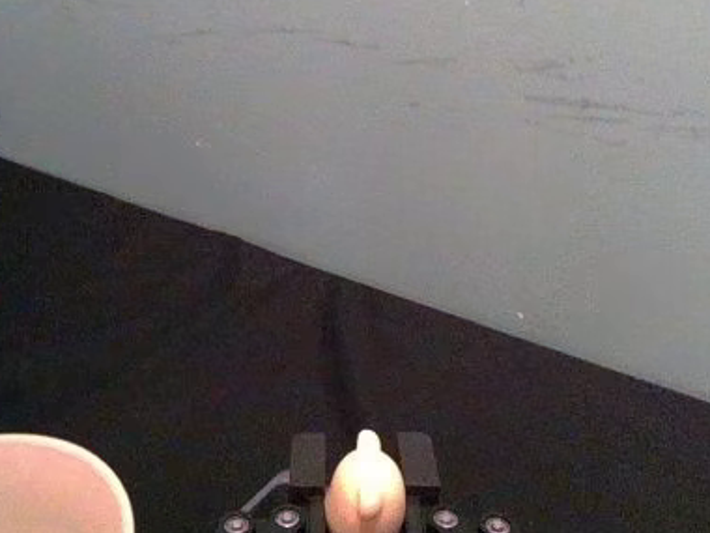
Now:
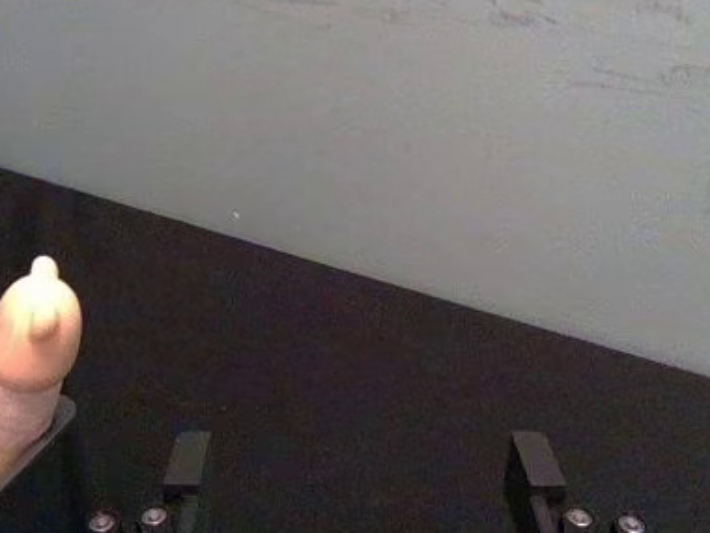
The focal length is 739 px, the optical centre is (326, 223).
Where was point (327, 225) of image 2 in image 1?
[617, 331]
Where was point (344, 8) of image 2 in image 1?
[642, 126]
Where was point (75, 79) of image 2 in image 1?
[369, 187]
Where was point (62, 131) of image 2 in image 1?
[355, 232]
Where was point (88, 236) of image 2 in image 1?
[384, 334]
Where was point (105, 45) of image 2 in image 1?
[399, 158]
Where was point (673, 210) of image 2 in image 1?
out of view
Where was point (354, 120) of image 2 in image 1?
[649, 232]
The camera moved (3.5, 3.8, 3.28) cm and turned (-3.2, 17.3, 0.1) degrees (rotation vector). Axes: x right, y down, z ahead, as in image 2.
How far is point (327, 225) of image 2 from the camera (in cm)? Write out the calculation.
Match in image 1: (617, 331)
Lens distortion: small
Corrected for the turn = (617, 331) rotated by (3.2, -17.3, -0.1) degrees = (379, 283)
Parallax in y = 283 - 225 = 58 px
Pixels from centre = 283 - 223 = 60 px
Depth = (focal length × move down - pixels from centre × move ahead) / parallax = (739 × 3.8 - 60 × 3.28) / 58 = (2808.2 - 196.8) / 58 = 2611.4 / 58 = 45.0 cm
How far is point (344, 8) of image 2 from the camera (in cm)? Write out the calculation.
Match in image 1: (642, 126)
Lens distortion: small
Corrected for the turn = (642, 126) rotated by (3.2, -17.3, -0.1) degrees = (403, 92)
Parallax in y = 92 - 8 = 84 px
Pixels from centre = 92 - 223 = -131 px
Depth = (focal length × move down - pixels from centre × move ahead) / parallax = (739 × 3.8 - (-131) × 3.28) / 84 = (2808.2 - (-429.68)) / 84 = 3237.88 / 84 = 38.5 cm
